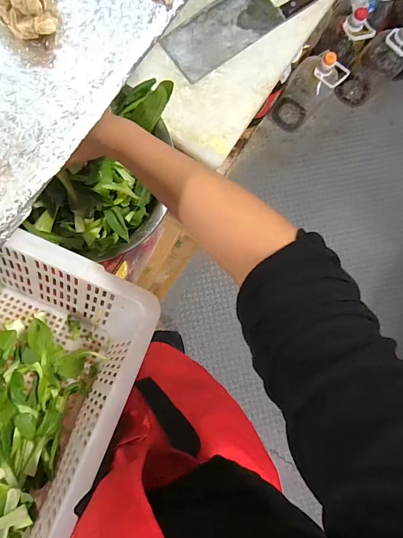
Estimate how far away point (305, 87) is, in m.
1.245
